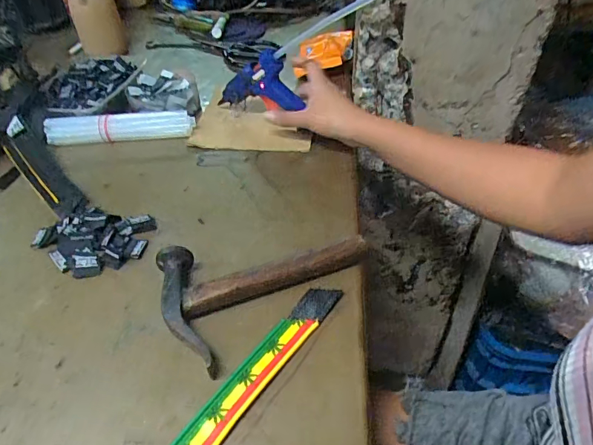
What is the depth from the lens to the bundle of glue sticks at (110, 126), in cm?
57.3
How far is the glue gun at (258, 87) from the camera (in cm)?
55.9
